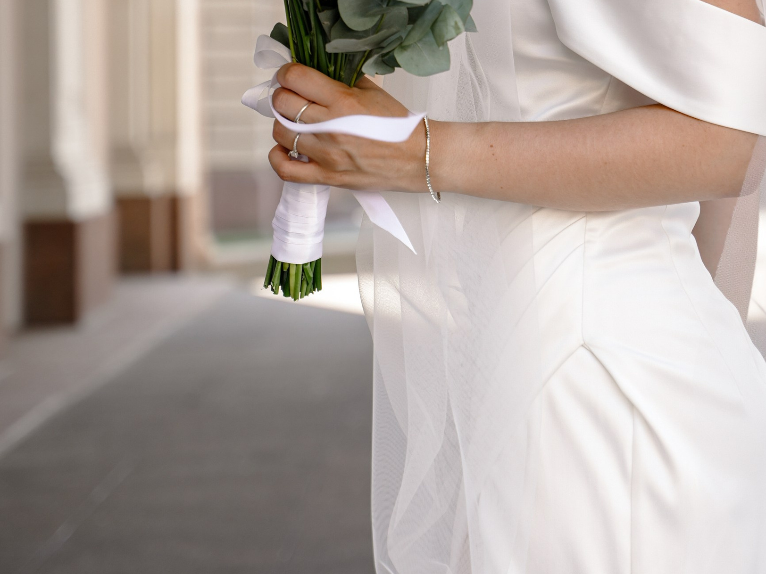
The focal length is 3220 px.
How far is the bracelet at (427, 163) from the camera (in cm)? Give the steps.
Endpoints: (422, 120), (435, 202)
True size ~ 6.0 cm
Size in pixels = sqrt((435 - 422)**2 + (202 - 120)**2) = 83 px
Distance = focal length * true size / size in pixels = 3220 * 6.0 / 83 = 232.8 cm
